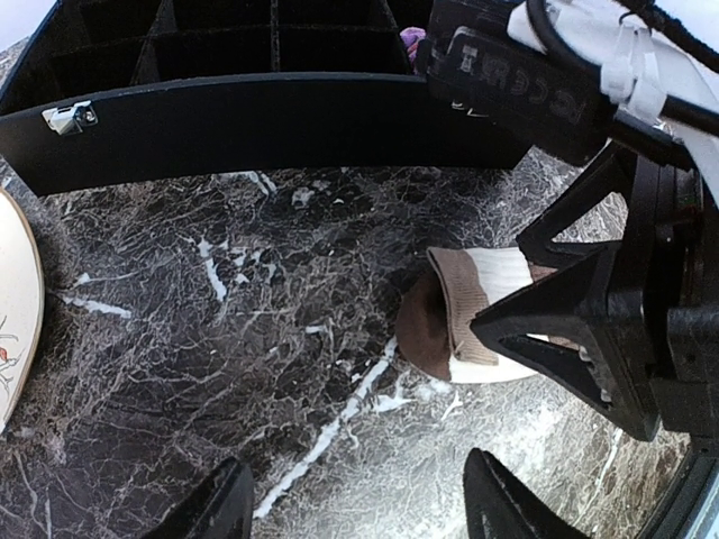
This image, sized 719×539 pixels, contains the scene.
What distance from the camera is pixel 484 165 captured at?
26.2cm

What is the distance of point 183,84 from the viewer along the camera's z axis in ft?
0.525

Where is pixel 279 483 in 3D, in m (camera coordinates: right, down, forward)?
(-0.035, 0.105, 0.170)

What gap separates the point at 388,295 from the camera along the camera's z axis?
21.6 centimetres

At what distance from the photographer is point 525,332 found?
0.117 meters

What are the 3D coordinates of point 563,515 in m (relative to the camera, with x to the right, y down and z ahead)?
(0.130, 0.150, 0.178)

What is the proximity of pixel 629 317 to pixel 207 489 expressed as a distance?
97 millimetres

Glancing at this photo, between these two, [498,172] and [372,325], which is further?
[498,172]

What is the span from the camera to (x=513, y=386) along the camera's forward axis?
0.206 meters

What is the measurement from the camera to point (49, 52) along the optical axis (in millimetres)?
185

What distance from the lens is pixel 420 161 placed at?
0.250 metres

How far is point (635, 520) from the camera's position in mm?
179

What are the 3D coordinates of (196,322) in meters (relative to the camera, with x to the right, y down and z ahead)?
(-0.082, 0.028, 0.194)

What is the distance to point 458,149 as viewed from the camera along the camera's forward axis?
0.792 feet

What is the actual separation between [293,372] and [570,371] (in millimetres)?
132

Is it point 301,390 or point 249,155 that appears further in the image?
point 249,155

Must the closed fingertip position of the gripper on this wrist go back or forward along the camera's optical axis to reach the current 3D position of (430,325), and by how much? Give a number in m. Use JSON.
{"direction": "forward", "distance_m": 0.100}

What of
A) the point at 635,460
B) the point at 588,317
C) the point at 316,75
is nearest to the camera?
the point at 588,317

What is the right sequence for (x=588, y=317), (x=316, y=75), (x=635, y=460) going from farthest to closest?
(x=635, y=460), (x=316, y=75), (x=588, y=317)

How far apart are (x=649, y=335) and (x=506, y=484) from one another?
4.4 cm

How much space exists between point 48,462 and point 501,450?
25.5cm

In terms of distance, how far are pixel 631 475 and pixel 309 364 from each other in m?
0.236

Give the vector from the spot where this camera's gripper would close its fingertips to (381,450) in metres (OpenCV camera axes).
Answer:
(0.014, 0.040, 0.093)

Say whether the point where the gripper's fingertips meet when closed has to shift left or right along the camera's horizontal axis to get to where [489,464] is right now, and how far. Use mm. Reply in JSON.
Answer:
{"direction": "right", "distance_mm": 30}

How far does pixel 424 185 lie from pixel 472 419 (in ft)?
0.492

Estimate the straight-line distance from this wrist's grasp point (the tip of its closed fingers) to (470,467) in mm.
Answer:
29
